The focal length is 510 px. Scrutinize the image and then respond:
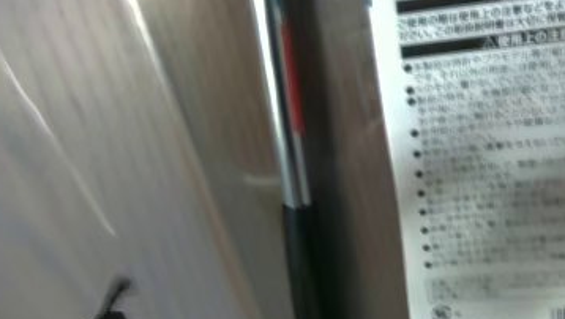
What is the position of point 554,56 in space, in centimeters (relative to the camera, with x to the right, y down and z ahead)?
(6.5, -2.5, 11.4)

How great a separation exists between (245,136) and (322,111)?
0.029 meters

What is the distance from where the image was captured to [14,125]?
0.202m

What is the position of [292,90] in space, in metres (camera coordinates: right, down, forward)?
(0.004, -0.021, 0.158)

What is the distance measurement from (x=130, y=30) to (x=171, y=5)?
0.017 metres

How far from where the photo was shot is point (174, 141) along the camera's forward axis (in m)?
0.186

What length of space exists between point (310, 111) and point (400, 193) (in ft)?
0.143

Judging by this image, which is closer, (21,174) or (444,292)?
(444,292)

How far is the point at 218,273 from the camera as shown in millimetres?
202

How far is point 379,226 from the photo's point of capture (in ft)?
0.575

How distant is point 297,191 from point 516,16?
0.086 metres

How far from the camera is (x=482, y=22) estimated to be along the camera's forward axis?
117mm

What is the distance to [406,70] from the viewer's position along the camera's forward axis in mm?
125

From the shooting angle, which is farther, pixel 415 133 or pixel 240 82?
pixel 240 82

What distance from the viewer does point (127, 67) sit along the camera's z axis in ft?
0.594

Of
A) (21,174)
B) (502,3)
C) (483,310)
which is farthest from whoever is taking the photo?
(21,174)

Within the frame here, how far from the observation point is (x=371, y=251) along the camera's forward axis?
0.180 meters

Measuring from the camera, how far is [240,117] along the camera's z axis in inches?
6.91

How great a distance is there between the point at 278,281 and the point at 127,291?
6.6 cm

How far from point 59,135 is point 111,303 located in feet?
0.242

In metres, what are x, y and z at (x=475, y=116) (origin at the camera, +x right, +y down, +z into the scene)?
(0.049, -0.011, 0.124)

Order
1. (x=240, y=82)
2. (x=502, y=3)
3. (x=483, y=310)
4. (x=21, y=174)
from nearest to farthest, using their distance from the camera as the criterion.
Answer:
(x=502, y=3), (x=483, y=310), (x=240, y=82), (x=21, y=174)

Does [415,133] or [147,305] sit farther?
[147,305]
